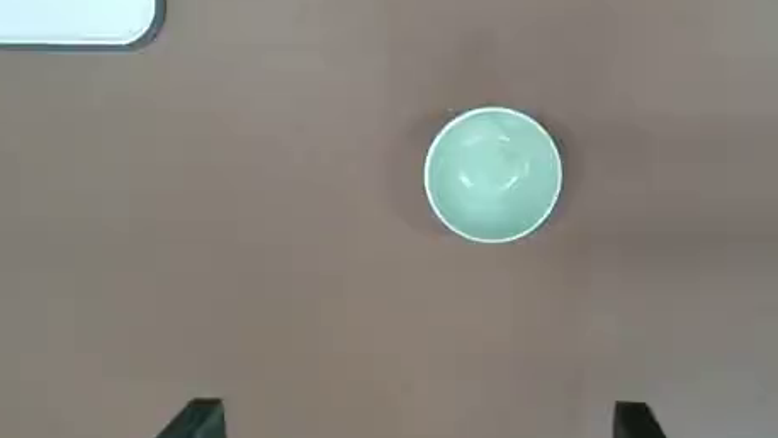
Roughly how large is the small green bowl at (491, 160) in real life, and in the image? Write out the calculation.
Real size: about 12.3 cm
Edges: (425, 174), (561, 174)
Apparent size = 561 - 425 = 136 px
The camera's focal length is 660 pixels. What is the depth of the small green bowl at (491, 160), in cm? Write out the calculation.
Depth = focal length * real size / apparent size = 660 * 12.3 / 136 = 59.7 cm
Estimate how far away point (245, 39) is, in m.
0.607
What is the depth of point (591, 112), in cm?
62.0
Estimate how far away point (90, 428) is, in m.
0.683
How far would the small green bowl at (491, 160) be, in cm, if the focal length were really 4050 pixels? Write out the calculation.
Depth = focal length * real size / apparent size = 4050 * 12.3 / 136 = 366.3 cm
